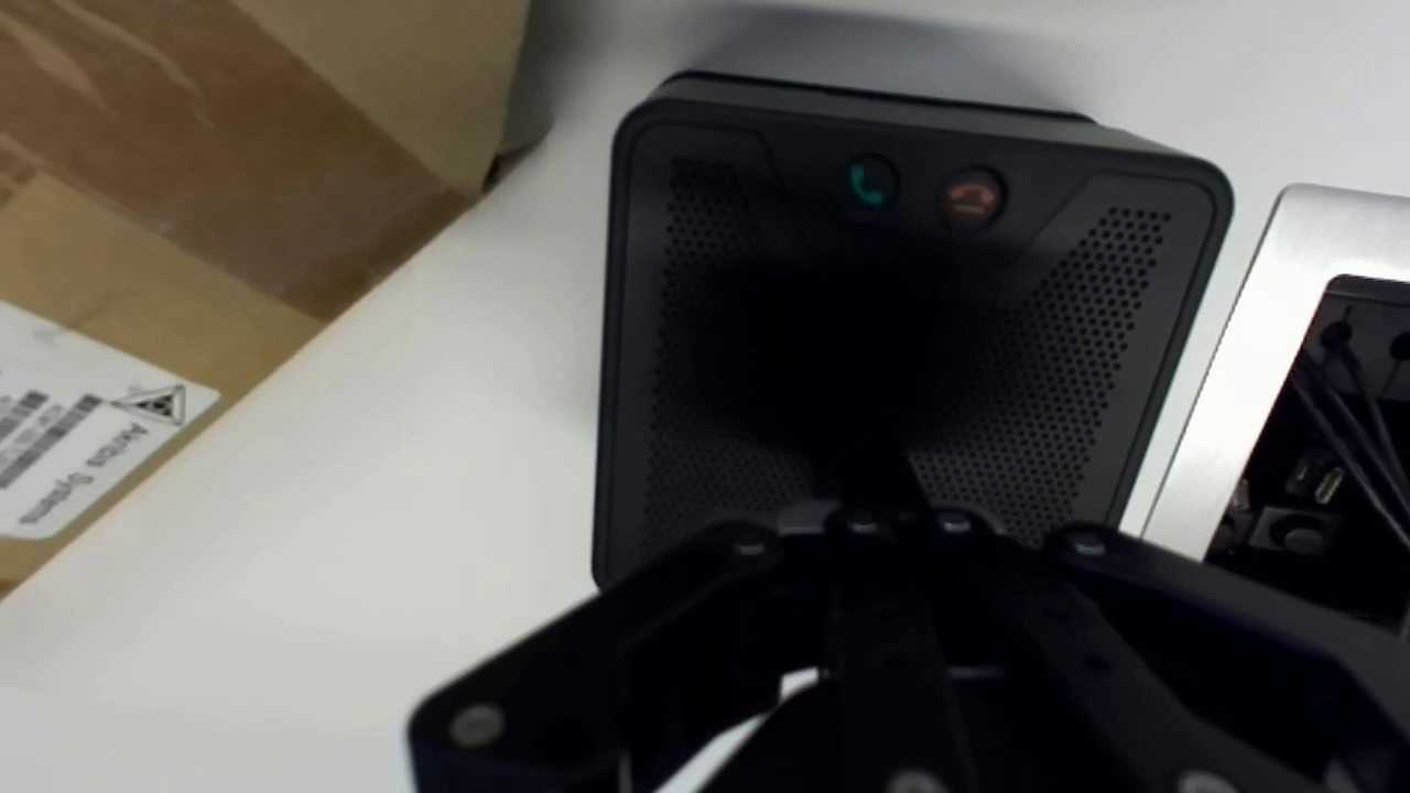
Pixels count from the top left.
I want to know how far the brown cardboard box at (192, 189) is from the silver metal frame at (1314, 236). 27.8 centimetres
